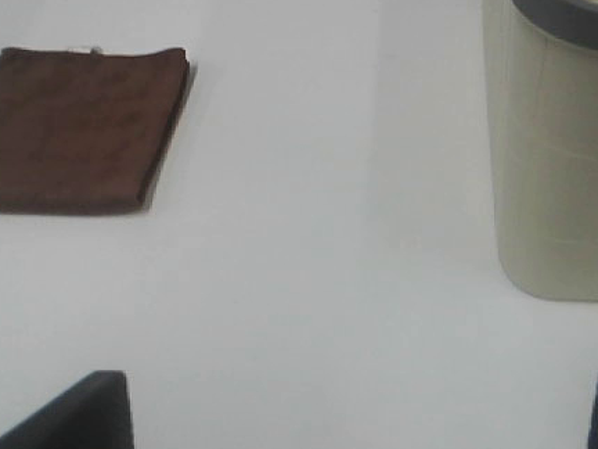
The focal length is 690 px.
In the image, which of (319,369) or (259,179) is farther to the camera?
(259,179)

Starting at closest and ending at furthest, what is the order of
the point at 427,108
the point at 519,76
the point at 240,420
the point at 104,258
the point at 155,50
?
1. the point at 519,76
2. the point at 240,420
3. the point at 104,258
4. the point at 427,108
5. the point at 155,50

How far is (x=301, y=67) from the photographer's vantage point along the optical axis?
0.595 meters

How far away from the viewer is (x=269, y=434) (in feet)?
1.278

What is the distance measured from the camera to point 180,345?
0.432 metres

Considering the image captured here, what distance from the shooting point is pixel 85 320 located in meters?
0.452

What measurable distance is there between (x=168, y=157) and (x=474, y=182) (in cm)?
23.1

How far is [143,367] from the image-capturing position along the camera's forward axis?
1.396 feet

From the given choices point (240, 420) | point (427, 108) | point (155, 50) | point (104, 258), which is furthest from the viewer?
point (155, 50)

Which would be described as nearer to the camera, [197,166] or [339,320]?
[339,320]

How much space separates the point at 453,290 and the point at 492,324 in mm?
34

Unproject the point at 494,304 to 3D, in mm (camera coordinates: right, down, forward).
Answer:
(123, 50, 427)

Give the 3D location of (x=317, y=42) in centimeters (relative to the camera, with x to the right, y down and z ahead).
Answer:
(1.7, -16.1, 61.5)

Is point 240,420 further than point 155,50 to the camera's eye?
No

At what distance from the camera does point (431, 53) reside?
59.1 cm

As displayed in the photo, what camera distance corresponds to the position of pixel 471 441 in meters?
0.373

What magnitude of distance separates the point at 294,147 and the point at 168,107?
0.107 meters

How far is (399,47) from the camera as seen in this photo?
599mm

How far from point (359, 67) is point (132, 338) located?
29.6cm

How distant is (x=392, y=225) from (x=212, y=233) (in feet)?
0.410

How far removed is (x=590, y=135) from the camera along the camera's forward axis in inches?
12.07

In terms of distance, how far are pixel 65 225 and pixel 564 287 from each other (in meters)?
0.340

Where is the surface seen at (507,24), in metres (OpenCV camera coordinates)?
(0.100, -0.096, 0.328)
